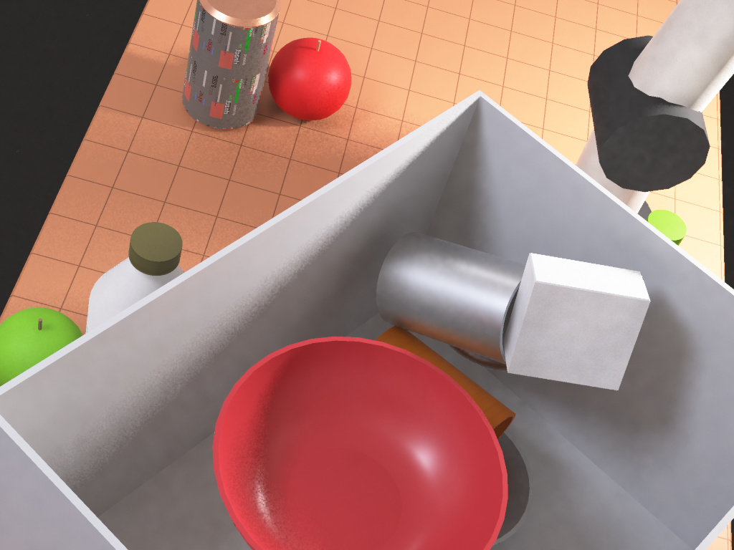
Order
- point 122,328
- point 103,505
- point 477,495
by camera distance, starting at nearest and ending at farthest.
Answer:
point 122,328, point 477,495, point 103,505

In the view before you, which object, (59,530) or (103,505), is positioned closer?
(59,530)

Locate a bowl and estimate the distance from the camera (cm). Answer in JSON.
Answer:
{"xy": [357, 452], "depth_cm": 76.4}

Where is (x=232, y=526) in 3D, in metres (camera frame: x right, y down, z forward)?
(-0.090, 0.168, 0.862)

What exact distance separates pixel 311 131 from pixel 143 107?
14.5 centimetres

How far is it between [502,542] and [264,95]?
0.458 meters

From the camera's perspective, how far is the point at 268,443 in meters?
0.744

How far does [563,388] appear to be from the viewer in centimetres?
94.4

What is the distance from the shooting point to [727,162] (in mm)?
2606

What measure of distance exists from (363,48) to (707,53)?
0.383 metres

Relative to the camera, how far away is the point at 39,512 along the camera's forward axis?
646mm

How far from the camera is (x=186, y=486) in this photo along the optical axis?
873mm

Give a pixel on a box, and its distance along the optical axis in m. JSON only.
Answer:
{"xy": [575, 321], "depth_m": 0.788}

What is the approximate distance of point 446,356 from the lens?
0.994 m

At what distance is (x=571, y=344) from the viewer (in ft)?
2.615

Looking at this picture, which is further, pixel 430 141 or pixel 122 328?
pixel 430 141

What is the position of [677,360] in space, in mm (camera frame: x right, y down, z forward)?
(205, 57, 853)

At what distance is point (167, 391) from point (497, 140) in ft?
0.908

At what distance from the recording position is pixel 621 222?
829 mm
